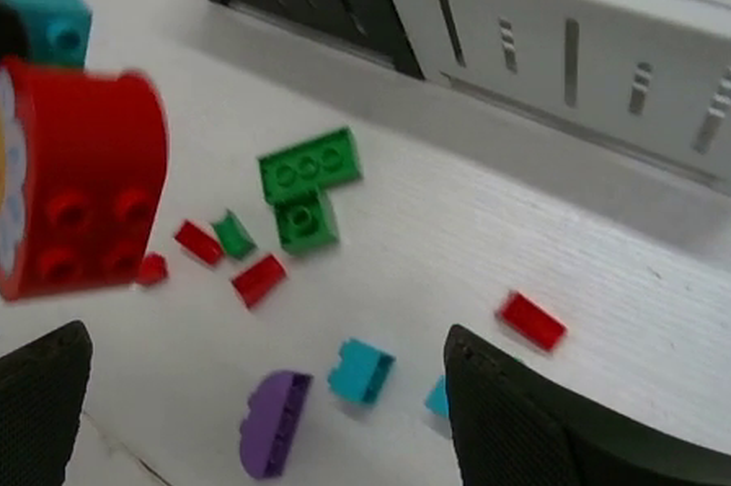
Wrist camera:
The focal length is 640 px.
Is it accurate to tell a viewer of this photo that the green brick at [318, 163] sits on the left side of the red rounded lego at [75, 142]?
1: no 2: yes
1
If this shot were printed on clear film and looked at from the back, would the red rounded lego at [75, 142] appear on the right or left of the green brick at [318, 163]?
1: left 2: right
2
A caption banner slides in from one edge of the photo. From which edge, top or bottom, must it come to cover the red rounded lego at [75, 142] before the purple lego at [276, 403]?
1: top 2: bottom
1
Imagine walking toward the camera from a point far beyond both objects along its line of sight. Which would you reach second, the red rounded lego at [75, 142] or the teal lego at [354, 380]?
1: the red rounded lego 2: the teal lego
1
